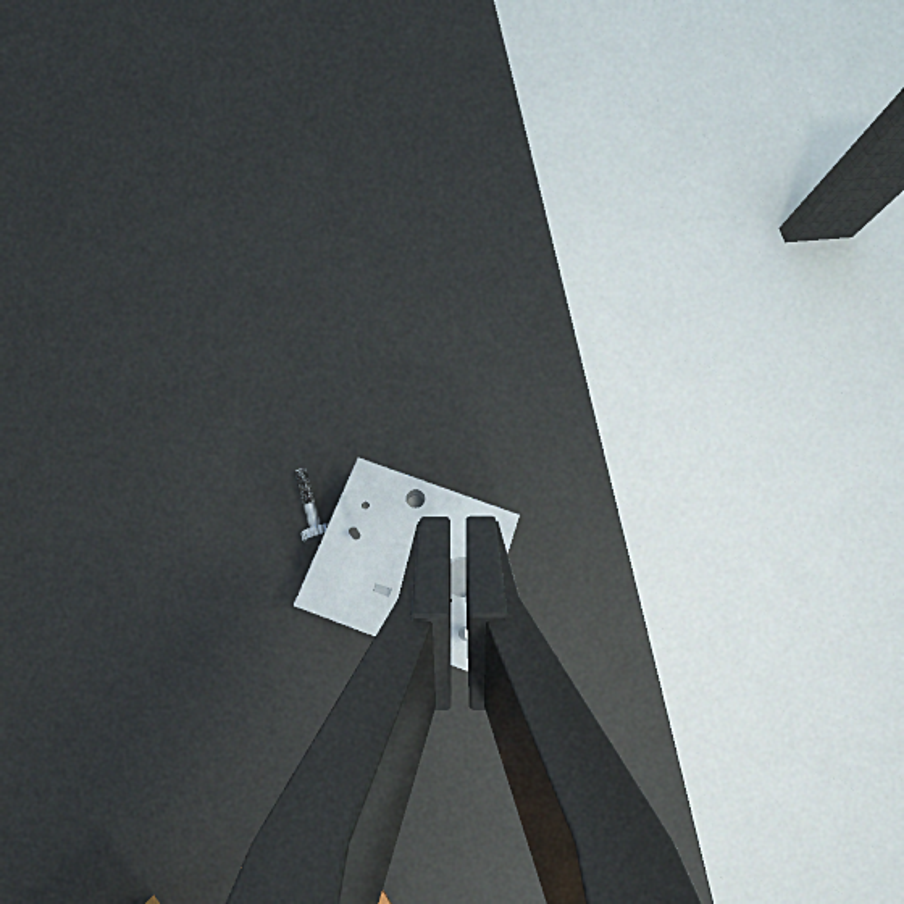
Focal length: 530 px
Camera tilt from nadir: 19 degrees
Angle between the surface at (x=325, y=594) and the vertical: 90 degrees
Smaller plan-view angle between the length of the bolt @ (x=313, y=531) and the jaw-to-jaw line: 71 degrees
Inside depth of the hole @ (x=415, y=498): 0.02 metres
